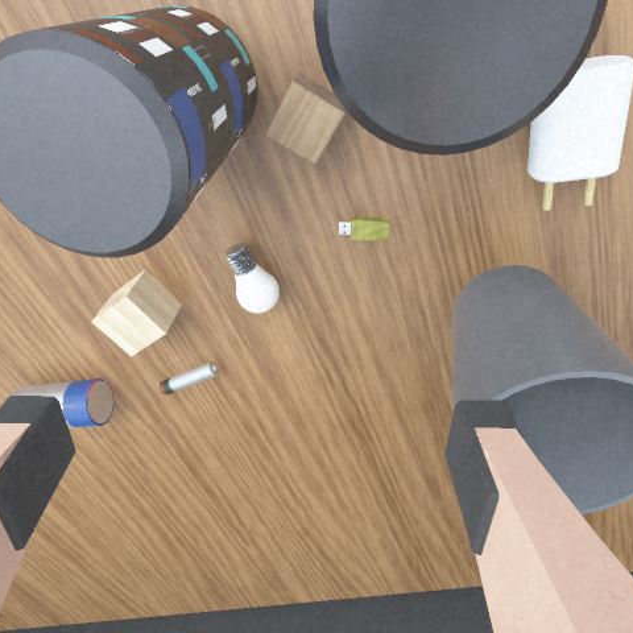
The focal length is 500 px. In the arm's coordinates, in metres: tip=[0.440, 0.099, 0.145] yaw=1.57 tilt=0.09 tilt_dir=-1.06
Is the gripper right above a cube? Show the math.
Cube: pixel (306, 118)
Where the gripper would land: (325, 143)
Error right in the image ≈ -0.007 m
Error up in the image ≈ 0.018 m
Image right, in the arm's axes = (cos(yaw), sin(yaw)) = (cos(1.57), sin(1.57)) = (0.001, 1.000)
Image up, in the arm's axes = (-sin(yaw), cos(yaw)) = (-1.000, 0.001)
Move = error right × image right + error up × image up = -0.007 × (0.001, 1.000) + 0.018 × (-1.000, 0.001) = (-0.018, -0.007) m
New position = tip + move = (0.440, 0.099) + (-0.018, -0.007) = (0.422, 0.092) m
Length of the move = √((-0.018)² + (-0.007)²) = 0.019 m
Lined up (within 0.02 m)? 0.019 < 0.02, so yes
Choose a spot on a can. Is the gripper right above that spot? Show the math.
Can: pixel (108, 123)
Where the gripper would land: (325, 143)
Error right in the image ≈ -0.052 m
Error up in the image ≈ 0.037 m
Image right, in the arm's axes = (cos(yaw), sin(yaw)) = (cos(1.57), sin(1.57)) = (0.001, 1.000)
Image up, in the arm's axes = (-sin(yaw), cos(yaw)) = (-1.000, 0.001)
Move = error right × image right + error up × image up = -0.052 × (0.001, 1.000) + 0.037 × (-1.000, 0.001) = (-0.037, -0.052) m
New position = tip + move = (0.440, 0.099) + (-0.037, -0.052) = (0.403, 0.047) m
Length of the move = √((-0.037)² + (-0.052)²) = 0.064 m
Lined up (within 0.02 m)? 0.064 ≥ 0.02, so no
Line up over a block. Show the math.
Block: pixel (137, 313)
Where the gripper would land: (325, 143)
Error right in the image ≈ -0.103 m
Error up in the image ≈ -0.090 m
Image right, in the arm's axes = (cos(yaw), sin(yaw)) = (cos(1.57), sin(1.57)) = (0.001, 1.000)
Image up, in the arm's axes = (-sin(yaw), cos(yaw)) = (-1.000, 0.001)
Move = error right × image right + error up × image up = -0.103 × (0.001, 1.000) + (-0.090) × (-1.000, 0.001) = (0.090, -0.103) m
New position = tip + move = (0.440, 0.099) + (0.090, -0.103) = (0.530, -0.004) m
Length of the move = √(0.090² + (-0.103)²) = 0.137 m
Lined up already (within 0.02 m)? 0.137 ≥ 0.02, so no
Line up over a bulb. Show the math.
Bulb: pixel (252, 280)
Where the gripper would land: (325, 143)
Error right in the image ≈ -0.038 m
Error up in the image ≈ -0.071 m
Image right, in the arm's axes = (cos(yaw), sin(yaw)) = (cos(1.57), sin(1.57)) = (0.001, 1.000)
Image up, in the arm's axes = (-sin(yaw), cos(yaw)) = (-1.000, 0.001)
Move = error right × image right + error up × image up = -0.038 × (0.001, 1.000) + (-0.071) × (-1.000, 0.001) = (0.071, -0.038) m
New position = tip + move = (0.440, 0.099) + (0.071, -0.038) = (0.511, 0.061) m
Length of the move = √(0.071² + (-0.038)²) = 0.081 m
Lined up already (within 0.02 m)? 0.081 ≥ 0.02, so no
